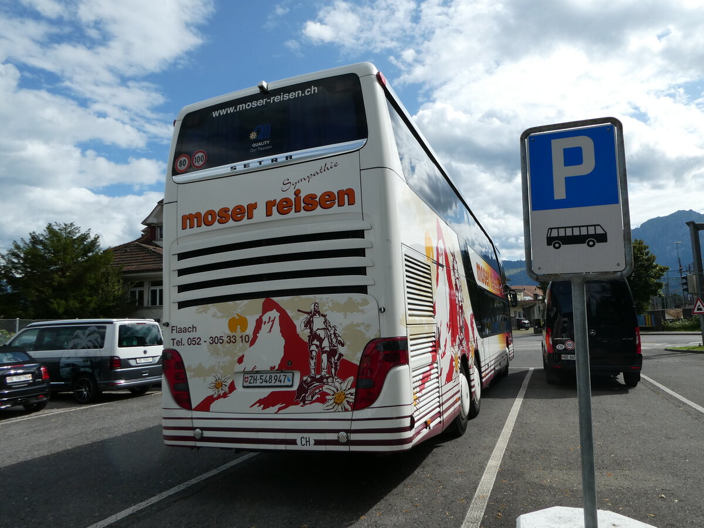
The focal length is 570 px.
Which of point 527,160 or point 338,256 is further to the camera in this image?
point 338,256

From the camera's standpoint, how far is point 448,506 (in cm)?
471

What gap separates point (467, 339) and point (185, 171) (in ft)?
15.4

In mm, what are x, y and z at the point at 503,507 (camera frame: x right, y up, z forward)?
(1236, -1990, 4625)

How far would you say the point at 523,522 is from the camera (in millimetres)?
3750

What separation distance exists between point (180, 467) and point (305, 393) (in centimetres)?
242

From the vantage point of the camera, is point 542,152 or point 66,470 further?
point 66,470

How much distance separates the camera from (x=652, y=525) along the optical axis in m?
3.82

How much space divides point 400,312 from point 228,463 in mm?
3160

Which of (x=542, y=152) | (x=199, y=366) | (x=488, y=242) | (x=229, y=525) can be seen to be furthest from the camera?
(x=488, y=242)

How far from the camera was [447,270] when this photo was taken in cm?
729

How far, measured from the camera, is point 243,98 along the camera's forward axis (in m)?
5.83

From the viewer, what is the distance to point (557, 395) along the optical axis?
11461 millimetres

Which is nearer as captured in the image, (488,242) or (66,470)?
(66,470)

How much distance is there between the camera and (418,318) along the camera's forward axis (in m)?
5.39

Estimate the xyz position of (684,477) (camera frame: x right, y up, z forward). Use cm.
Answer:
(319, -204, 542)

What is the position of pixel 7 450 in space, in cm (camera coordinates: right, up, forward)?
(-473, -256, 777)

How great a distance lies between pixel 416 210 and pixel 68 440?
20.3ft

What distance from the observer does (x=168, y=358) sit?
5.63 metres

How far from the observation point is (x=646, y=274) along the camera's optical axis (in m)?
50.2

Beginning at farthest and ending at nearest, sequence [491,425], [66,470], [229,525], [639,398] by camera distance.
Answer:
[639,398] > [491,425] > [66,470] > [229,525]

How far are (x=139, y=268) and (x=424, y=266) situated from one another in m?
30.8

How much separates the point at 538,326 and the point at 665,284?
45226mm
